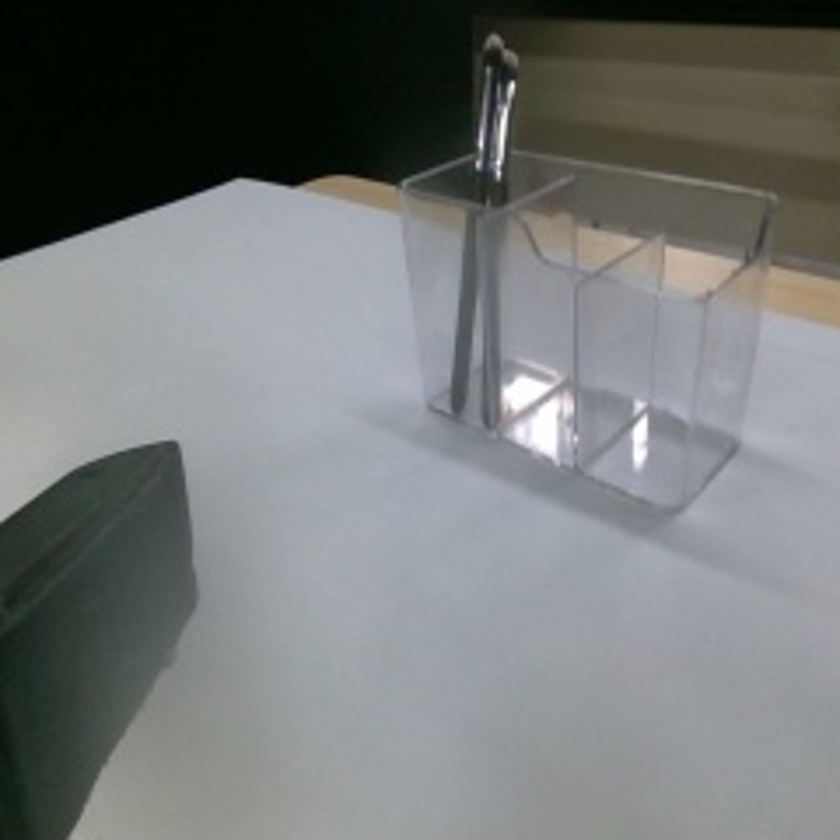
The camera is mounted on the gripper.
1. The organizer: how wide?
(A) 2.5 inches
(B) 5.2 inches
B
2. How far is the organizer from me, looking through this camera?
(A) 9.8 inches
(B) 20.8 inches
A
